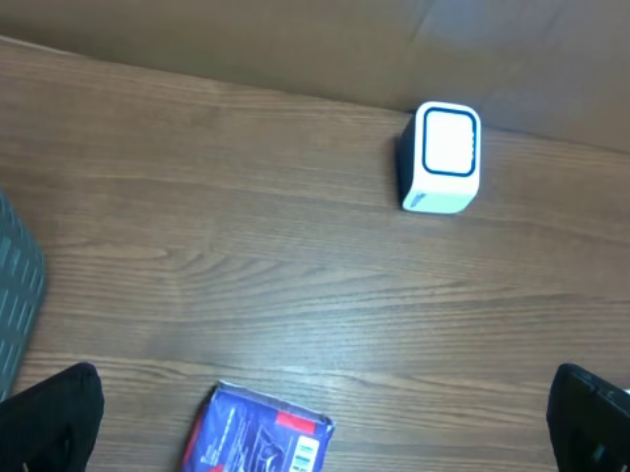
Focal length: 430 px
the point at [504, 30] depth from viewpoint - 0.501 meters
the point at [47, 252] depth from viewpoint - 0.462 meters
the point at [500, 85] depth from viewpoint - 0.581 meters
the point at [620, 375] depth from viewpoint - 0.542 meters
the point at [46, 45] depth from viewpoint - 0.559 meters
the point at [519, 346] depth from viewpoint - 0.530 meters
